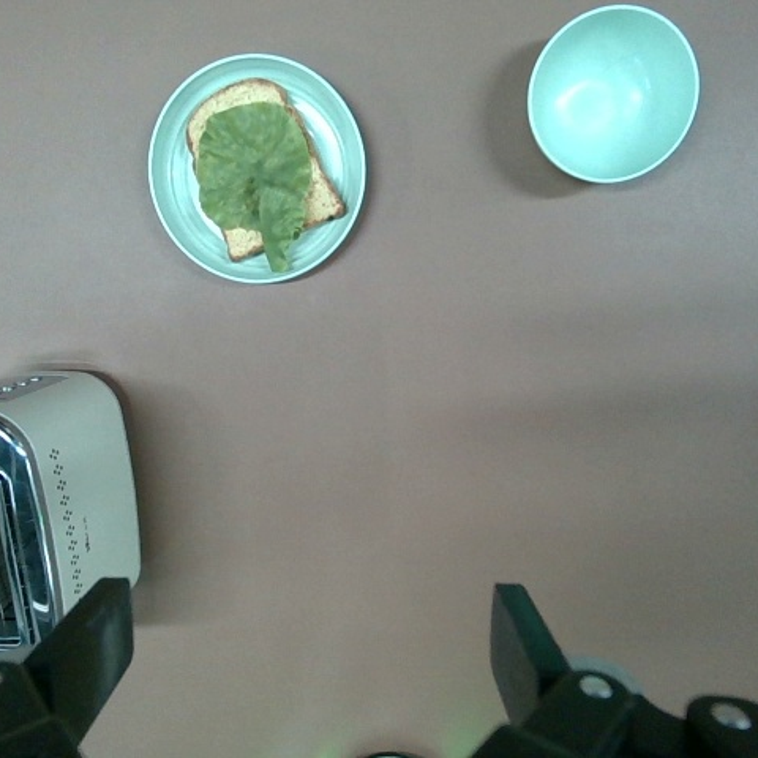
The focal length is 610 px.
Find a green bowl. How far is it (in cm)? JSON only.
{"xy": [615, 86], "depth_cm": 52.8}
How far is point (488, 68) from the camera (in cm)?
54.3
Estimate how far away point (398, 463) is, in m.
0.622
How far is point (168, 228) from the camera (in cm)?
56.2
